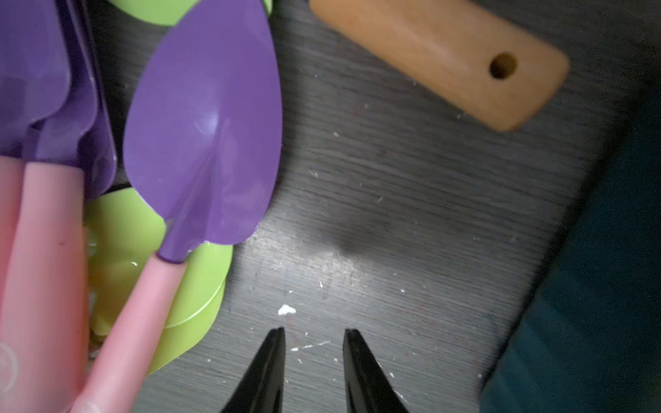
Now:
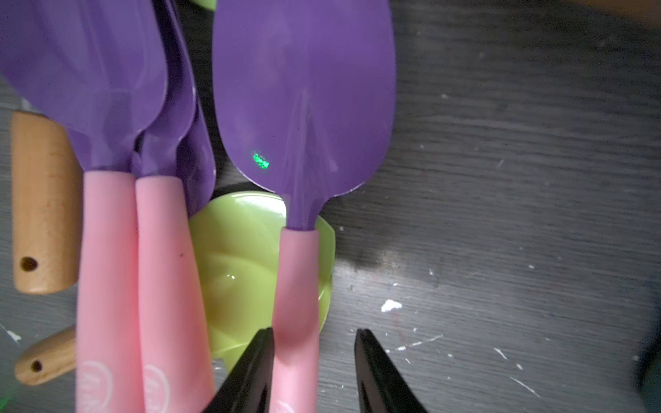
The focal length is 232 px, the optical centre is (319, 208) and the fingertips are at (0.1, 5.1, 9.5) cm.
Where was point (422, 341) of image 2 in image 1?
[313, 345]
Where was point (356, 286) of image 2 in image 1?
[257, 289]
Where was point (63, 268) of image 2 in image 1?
out of view
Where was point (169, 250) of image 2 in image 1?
[49, 237]
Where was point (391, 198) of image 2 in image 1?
[290, 215]
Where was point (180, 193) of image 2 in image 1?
[78, 182]
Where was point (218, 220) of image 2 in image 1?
[123, 213]
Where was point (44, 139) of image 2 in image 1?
out of view
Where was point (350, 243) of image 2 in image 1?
[253, 250]
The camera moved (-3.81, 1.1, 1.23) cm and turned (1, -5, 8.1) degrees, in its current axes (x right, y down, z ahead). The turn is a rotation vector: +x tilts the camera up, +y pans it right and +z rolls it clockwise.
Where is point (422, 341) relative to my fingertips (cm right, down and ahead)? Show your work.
Same point in image 1: (313, 345)
Lens distortion: small
Corrected for the turn = (313, 345) rotated by (-1, 5, -8.1) degrees = (353, 349)
Shift in x = 353 − 422 = -69 px
Pixels from centre = 353 − 319 = 34 px
Depth = (focal length × move right − pixels from centre × move ahead) / shift = (232 × (-3.81) − 34 × 1.23) / (-69) = (-883.92 − 41.82) / (-69) = -925.74 / (-69) = 13.4 cm
Right of the camera ≈ 6.0 cm
Down from the camera ≈ 7.2 cm
From the fingertips = (right, down, depth) − fingertips = (6.0, 7.2, 13.4) − (0.1, 5.1, 9.5) = (5.9, 2.1, 3.9) cm
Between the fingers? no
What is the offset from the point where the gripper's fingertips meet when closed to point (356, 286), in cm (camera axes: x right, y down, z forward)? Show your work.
Same point in image 1: (257, 289)
Lens distortion: small
Corrected for the turn = (257, 289) rotated by (-1, 5, -8.1) degrees = (290, 299)
Shift in x = 290 − 356 = -66 px
Pixels from centre = 290 − 319 = -29 px
Depth = (focal length × move right − pixels from centre × move ahead) / shift = (232 × (-3.81) − (-29) × 1.23) / (-66) = (-883.92 − (-35.67)) / (-66) = -848.25 / (-66) = 12.9 cm
Right of the camera ≈ 2.1 cm
Down from the camera ≈ 4.1 cm
From the fingertips = (right, down, depth) − fingertips = (2.1, 4.1, 12.9) − (0.1, 5.1, 9.5) = (2.0, -1.0, 3.4) cm
Between the fingers? no
